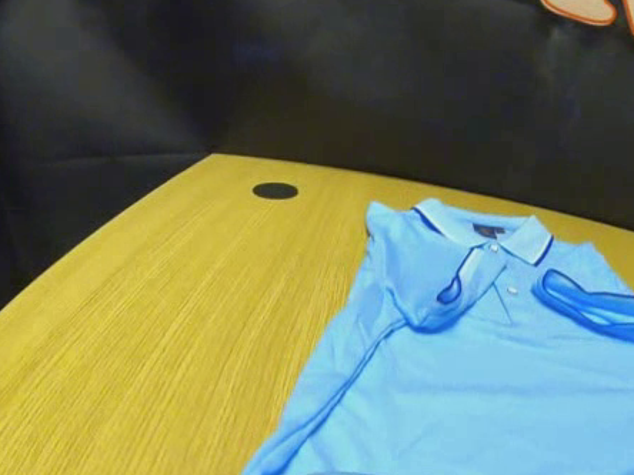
Now determine: point (309, 227) or the light blue short-sleeved polo shirt at (507, 427), which is farther from the camera?
point (309, 227)

what depth is the yellow wood-grain tabletop at (79, 398) at
[metres] Leave out the unit.
0.218

Work out which of point (614, 313) and point (269, 354) is closer to the camera.
point (269, 354)

Is the gap between the camera and point (577, 321) smaller than 0.8m?
Yes.

